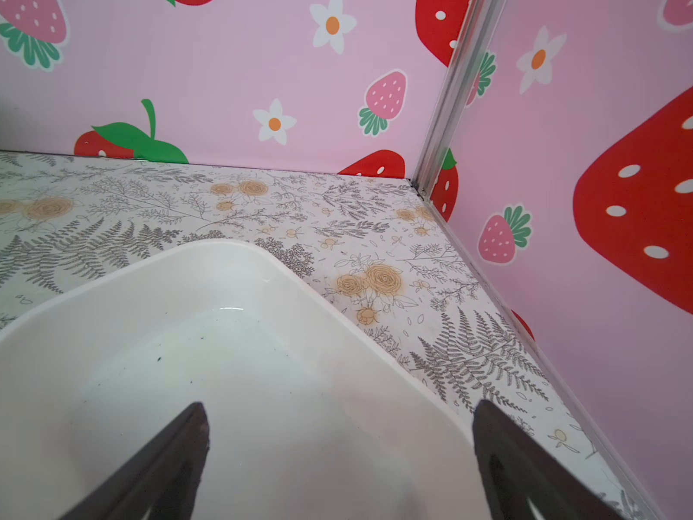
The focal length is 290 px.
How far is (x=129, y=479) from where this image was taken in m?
0.064

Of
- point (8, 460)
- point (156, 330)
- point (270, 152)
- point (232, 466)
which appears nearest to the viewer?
point (8, 460)

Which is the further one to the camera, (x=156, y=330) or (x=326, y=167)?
(x=326, y=167)

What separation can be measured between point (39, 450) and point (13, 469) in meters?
0.025

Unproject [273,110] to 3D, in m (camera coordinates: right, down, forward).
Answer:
(-0.109, -0.210, 0.431)

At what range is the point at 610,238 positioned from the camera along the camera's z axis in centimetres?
26.8

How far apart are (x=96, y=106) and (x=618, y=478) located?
2.137ft

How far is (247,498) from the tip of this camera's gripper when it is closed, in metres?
0.120

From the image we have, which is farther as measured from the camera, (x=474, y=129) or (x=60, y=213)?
(x=474, y=129)

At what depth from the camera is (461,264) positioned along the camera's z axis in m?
0.363

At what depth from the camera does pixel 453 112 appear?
0.465m

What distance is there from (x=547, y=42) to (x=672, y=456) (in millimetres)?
376

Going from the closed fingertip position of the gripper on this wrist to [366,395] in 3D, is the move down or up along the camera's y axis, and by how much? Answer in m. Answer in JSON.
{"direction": "down", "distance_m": 0.032}

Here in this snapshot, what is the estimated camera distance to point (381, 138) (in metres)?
0.495

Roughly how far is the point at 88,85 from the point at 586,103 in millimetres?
575

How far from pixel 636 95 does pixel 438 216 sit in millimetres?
290

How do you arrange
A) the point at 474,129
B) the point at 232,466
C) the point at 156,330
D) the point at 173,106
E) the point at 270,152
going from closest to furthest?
the point at 232,466
the point at 156,330
the point at 173,106
the point at 474,129
the point at 270,152

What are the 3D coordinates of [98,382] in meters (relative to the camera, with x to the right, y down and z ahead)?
(-0.163, 0.075, 0.190)

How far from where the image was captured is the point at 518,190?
362 mm

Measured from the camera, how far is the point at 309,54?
1.304 ft

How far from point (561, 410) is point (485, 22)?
0.440 m

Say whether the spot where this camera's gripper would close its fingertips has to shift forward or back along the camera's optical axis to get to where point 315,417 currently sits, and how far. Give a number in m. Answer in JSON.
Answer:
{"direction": "forward", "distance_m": 0.107}

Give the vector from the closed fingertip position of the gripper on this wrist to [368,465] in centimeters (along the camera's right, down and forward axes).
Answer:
(1.7, 7.3, 9.2)

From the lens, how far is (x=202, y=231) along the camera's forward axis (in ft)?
1.046

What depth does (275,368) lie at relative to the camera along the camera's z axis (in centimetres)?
22.0

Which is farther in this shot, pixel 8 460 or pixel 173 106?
pixel 173 106

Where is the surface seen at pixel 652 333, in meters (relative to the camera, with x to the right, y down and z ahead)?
(0.247, 0.056, 0.242)
